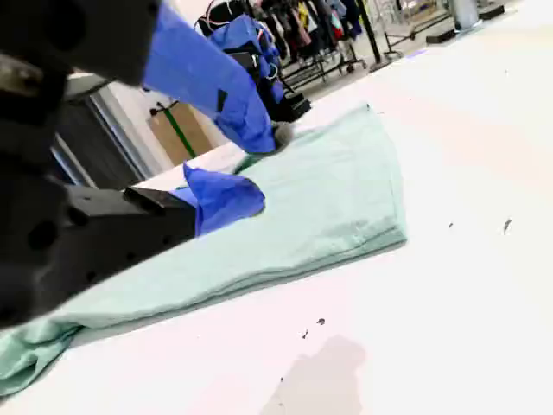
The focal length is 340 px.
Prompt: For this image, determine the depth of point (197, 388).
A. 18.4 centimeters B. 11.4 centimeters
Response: B. 11.4 centimeters

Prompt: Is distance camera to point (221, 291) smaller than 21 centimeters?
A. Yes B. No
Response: A. Yes

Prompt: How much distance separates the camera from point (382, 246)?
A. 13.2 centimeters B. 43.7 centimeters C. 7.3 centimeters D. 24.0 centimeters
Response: A. 13.2 centimeters

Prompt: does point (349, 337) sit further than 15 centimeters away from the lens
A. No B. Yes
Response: A. No

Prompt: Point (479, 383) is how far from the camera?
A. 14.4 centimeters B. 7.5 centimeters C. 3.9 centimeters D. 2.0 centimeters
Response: B. 7.5 centimeters

